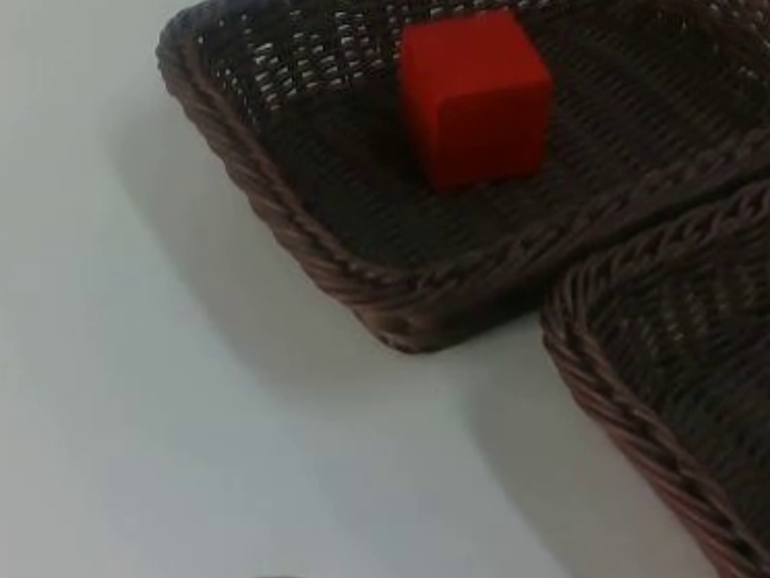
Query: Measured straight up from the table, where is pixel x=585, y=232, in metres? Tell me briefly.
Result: It's 0.066 m up.
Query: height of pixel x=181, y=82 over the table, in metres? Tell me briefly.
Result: Its height is 0.069 m.
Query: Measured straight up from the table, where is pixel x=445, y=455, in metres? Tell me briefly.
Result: It's 0.000 m up.
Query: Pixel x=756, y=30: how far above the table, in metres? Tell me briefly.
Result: It's 0.030 m up.
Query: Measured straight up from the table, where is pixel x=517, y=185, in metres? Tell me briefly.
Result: It's 0.016 m up.
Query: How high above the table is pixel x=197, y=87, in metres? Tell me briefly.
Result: It's 0.071 m up.
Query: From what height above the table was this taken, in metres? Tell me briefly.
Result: It's 0.391 m up.
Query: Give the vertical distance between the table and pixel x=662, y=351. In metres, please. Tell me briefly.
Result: It's 0.023 m up.
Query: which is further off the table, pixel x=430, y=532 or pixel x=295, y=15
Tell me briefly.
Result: Pixel x=295, y=15 is higher.
